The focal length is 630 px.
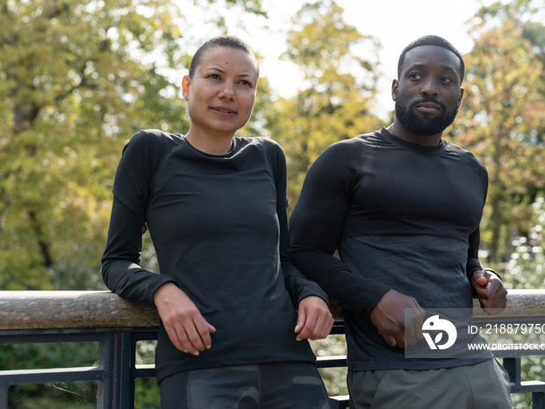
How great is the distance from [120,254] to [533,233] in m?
6.09

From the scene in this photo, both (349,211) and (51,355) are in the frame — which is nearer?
(349,211)

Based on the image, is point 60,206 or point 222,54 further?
point 60,206

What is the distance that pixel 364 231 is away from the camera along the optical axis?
2.31 metres

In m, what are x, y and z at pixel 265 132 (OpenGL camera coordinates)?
(-0.13, 1.35, -11.81)

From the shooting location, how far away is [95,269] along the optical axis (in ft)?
34.7

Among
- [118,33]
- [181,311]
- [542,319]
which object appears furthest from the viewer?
[118,33]

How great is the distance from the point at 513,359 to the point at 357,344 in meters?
0.82

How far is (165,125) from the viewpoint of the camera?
403 inches

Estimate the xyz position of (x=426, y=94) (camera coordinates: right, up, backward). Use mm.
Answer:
(600, 428, -2471)

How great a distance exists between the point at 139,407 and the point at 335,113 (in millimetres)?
11763

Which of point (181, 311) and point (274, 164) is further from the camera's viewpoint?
point (274, 164)

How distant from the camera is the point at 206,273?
190 cm

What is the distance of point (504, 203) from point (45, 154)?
13759mm

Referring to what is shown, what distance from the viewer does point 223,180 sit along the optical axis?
204 centimetres

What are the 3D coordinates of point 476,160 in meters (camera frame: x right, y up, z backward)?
(0.85, 0.18, -2.65)

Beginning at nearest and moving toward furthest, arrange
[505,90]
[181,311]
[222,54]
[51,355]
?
[181,311] → [222,54] → [51,355] → [505,90]

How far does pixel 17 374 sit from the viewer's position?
187 centimetres

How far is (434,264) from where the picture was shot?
2309 mm

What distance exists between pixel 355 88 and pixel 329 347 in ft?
32.0

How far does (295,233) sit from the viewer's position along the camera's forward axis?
2339mm

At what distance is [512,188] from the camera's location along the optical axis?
17.3 m

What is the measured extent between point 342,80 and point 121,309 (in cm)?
1187
